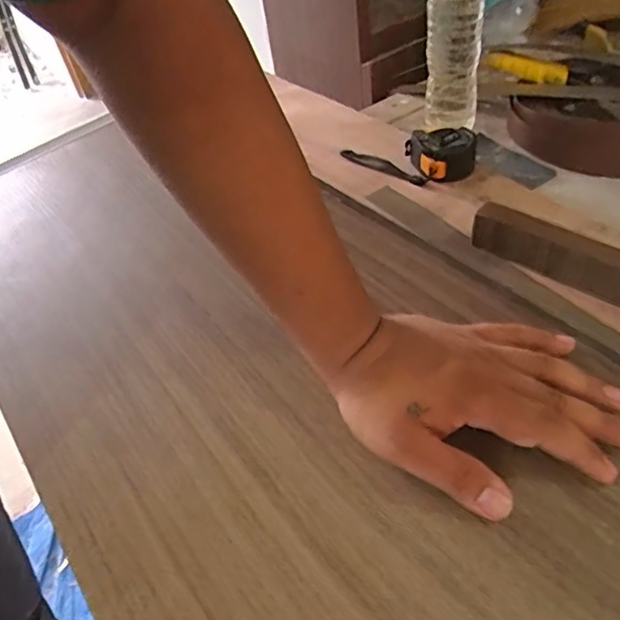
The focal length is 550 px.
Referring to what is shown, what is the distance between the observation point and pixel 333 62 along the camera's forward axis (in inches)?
32.62

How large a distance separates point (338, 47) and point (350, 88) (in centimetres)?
6.0

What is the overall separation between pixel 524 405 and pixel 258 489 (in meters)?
0.157

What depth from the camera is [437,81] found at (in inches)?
22.78

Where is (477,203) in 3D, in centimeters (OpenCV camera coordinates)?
(15.6, -10.0, 51.4)

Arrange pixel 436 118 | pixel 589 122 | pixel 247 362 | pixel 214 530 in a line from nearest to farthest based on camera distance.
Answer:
pixel 214 530, pixel 247 362, pixel 589 122, pixel 436 118

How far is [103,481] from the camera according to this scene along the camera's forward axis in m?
0.347

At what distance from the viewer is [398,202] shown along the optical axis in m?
0.542

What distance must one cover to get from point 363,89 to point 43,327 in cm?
56.4

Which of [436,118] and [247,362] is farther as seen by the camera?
[436,118]

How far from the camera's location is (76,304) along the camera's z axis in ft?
1.509

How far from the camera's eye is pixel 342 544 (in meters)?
0.301

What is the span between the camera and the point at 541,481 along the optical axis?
306 millimetres

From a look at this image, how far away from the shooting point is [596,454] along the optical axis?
0.293 metres

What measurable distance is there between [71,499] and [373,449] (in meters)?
0.185

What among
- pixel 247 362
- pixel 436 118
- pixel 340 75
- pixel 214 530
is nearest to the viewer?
pixel 214 530

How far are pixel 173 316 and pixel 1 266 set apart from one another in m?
0.211

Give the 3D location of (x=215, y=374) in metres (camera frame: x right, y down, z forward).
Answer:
(-0.066, 0.045, 0.390)

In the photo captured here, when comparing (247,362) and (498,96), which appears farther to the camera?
(498,96)

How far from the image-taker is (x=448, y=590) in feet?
0.915

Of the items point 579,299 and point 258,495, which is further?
point 579,299

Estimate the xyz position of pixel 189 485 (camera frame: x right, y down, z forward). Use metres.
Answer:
(-0.072, 0.105, 0.338)

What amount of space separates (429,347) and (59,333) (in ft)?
0.966
